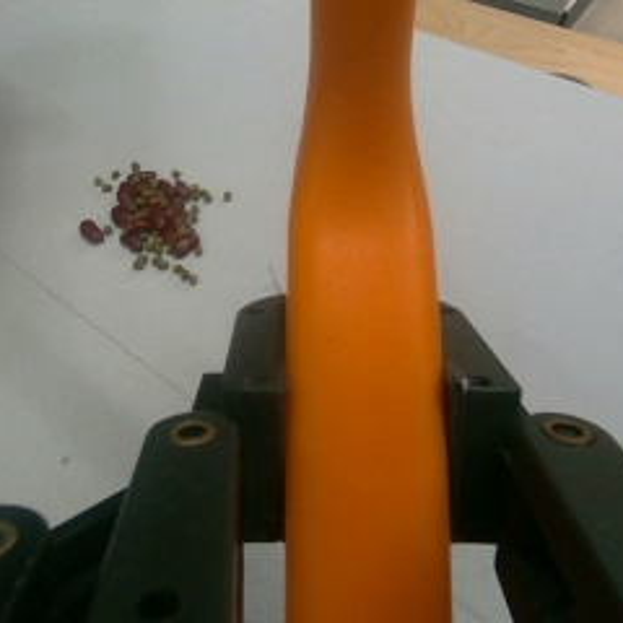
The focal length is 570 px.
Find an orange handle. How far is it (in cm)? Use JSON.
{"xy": [367, 499], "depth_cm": 7.4}
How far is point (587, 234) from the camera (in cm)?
27.0
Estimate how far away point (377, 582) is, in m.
0.071
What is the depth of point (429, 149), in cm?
31.3
